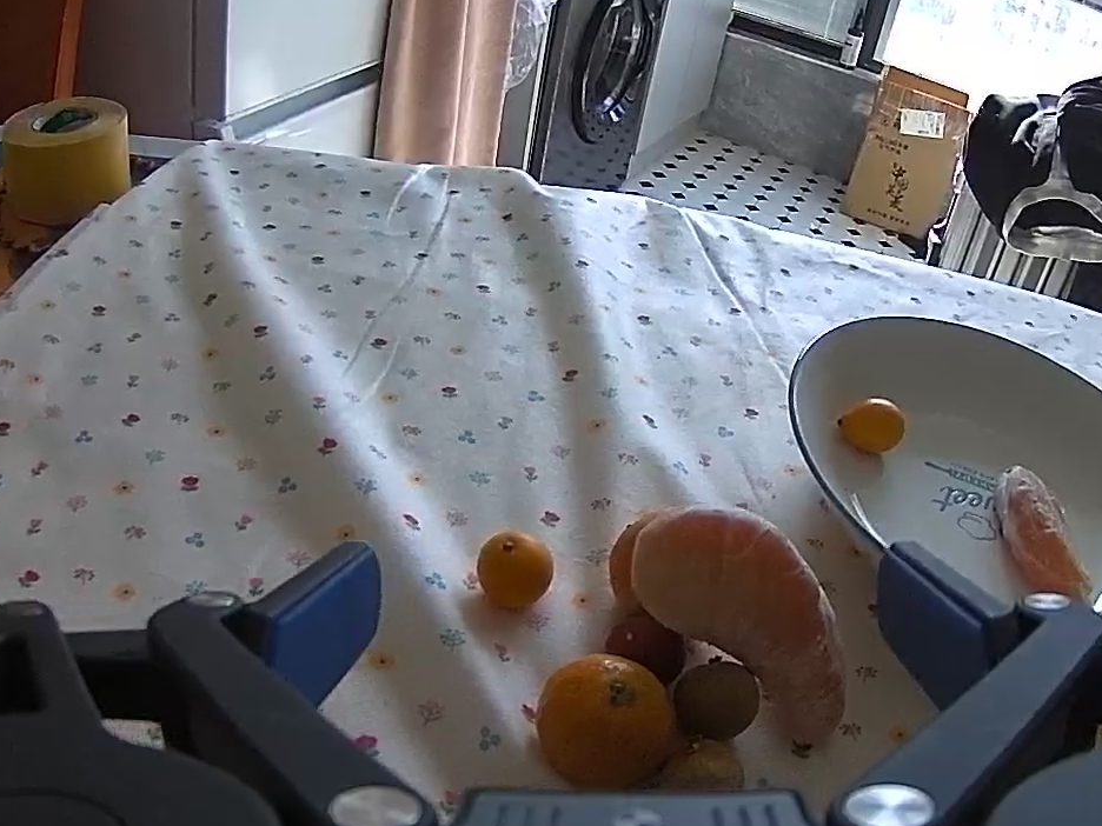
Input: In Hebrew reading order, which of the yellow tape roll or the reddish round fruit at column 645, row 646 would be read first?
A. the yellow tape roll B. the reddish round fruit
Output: B
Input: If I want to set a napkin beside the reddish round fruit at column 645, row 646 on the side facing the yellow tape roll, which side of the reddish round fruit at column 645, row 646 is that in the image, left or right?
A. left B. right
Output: A
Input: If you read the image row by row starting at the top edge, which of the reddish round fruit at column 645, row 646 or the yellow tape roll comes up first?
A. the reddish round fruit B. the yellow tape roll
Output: B
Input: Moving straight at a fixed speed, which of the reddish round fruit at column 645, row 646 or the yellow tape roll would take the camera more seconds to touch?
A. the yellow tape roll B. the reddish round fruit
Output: A
